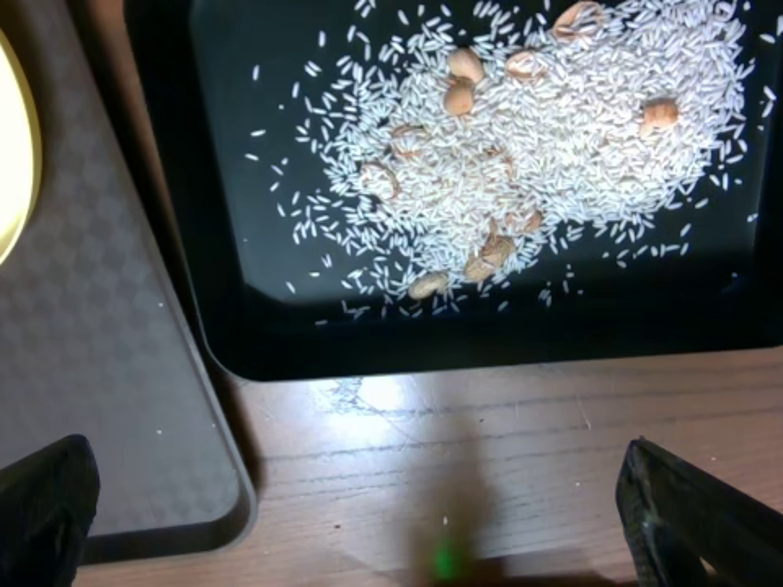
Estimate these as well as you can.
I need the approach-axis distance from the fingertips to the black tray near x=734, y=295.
15.9 cm.
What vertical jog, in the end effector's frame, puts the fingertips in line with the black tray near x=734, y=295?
3.6 cm down.
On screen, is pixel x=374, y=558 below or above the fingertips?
Below.
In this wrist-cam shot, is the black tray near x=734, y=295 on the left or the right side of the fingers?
Right.
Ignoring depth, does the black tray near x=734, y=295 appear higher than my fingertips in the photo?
Yes.
